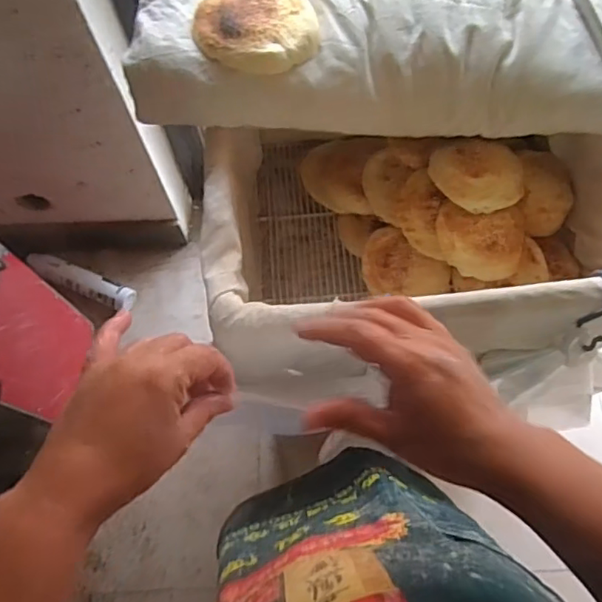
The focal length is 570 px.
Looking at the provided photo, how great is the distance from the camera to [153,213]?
4.368 feet

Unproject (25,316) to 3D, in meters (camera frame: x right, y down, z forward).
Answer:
(-0.461, 0.024, 0.981)

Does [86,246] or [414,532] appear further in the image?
[86,246]

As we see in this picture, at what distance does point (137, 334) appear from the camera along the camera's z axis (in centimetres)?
137.7

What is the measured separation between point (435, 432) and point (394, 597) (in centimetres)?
10.8

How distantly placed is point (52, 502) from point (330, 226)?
642mm

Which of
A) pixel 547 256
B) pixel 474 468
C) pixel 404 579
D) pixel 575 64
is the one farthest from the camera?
pixel 547 256

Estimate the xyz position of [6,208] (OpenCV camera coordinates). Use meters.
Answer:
(-0.659, -0.208, 1.307)

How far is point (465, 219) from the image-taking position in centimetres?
74.9

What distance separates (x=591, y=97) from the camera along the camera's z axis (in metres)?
0.661

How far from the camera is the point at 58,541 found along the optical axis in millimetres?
286

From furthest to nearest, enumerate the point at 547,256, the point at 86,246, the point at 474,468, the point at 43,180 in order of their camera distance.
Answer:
the point at 86,246
the point at 43,180
the point at 547,256
the point at 474,468

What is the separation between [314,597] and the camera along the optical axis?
0.379 meters

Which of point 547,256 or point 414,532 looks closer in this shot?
point 414,532

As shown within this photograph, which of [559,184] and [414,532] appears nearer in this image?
[414,532]

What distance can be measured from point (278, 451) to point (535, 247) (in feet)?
2.437

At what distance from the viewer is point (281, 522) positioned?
25.76 inches

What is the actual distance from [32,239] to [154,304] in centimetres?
33.1

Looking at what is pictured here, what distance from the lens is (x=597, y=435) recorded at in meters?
1.284

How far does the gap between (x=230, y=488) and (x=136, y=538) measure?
0.687ft

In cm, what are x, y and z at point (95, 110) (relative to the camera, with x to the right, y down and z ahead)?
(-37.6, -35.1, 105.5)

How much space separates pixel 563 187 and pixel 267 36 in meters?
0.477

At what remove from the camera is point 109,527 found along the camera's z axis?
3.958 feet
